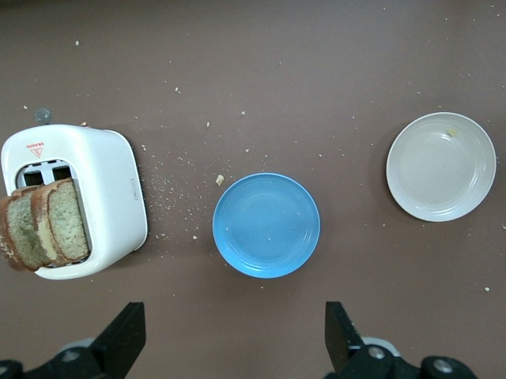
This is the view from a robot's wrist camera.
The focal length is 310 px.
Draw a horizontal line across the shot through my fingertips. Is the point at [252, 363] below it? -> yes
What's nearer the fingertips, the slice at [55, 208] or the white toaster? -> slice
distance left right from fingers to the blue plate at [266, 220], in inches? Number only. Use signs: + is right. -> +1.2
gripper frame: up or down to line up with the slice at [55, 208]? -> up
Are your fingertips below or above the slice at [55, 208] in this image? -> below
